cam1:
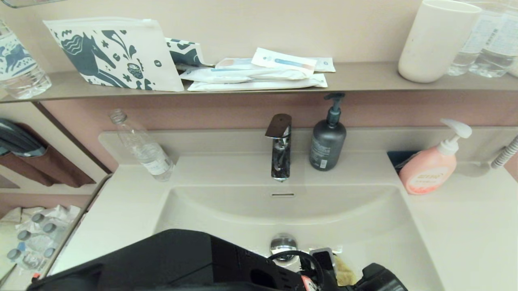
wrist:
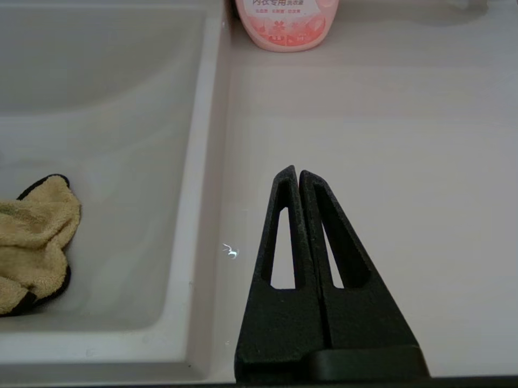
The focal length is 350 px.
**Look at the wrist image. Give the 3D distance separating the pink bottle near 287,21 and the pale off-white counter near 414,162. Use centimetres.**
19.5 centimeters.

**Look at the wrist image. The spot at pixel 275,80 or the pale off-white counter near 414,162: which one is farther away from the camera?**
The spot at pixel 275,80.

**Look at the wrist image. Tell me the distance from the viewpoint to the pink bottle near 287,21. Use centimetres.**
36.2 centimeters.

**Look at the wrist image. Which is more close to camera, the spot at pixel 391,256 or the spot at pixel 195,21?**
The spot at pixel 391,256.

